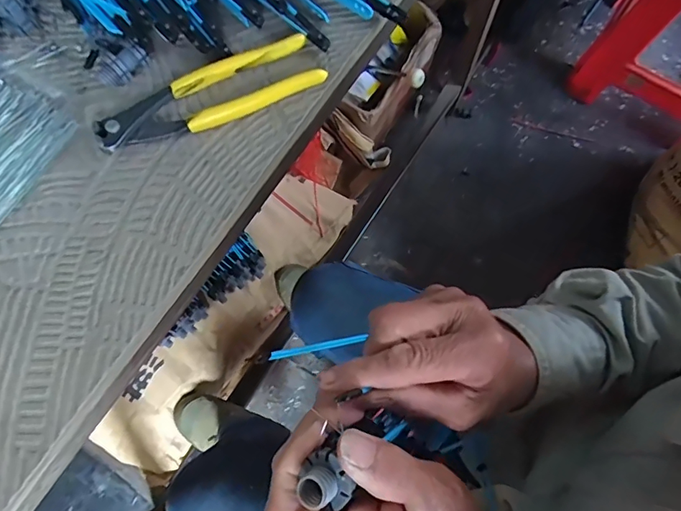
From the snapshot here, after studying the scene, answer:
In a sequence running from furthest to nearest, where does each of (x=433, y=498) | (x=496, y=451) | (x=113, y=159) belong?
(x=496, y=451), (x=113, y=159), (x=433, y=498)

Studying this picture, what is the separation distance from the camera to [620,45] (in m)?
1.040

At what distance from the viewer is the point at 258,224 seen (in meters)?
0.905

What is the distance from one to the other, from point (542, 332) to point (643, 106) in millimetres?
1128

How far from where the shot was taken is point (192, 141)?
0.336 m

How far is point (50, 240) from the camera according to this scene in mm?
317

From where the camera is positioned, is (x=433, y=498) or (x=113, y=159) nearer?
(x=433, y=498)

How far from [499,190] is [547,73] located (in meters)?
0.346

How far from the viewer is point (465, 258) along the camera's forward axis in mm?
1071

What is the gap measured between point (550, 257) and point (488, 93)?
43.9 centimetres

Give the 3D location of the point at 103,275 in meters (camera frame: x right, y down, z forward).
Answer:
(-0.157, 0.014, 0.309)

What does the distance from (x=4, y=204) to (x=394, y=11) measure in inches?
12.35

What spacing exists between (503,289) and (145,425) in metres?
0.778

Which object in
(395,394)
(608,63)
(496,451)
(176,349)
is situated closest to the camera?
(395,394)

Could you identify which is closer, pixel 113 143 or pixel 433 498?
pixel 433 498

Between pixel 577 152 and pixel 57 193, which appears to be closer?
pixel 57 193

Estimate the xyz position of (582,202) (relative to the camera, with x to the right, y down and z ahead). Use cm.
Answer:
(56.8, -12.4, 109.5)

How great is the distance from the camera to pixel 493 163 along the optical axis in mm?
1150

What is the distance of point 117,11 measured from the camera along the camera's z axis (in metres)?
0.329

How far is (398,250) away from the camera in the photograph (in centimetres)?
108.2

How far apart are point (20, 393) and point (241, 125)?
22.5 cm

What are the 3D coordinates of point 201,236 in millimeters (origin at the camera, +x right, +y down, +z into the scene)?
(-95, -13, 318)

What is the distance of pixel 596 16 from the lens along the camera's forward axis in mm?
1200
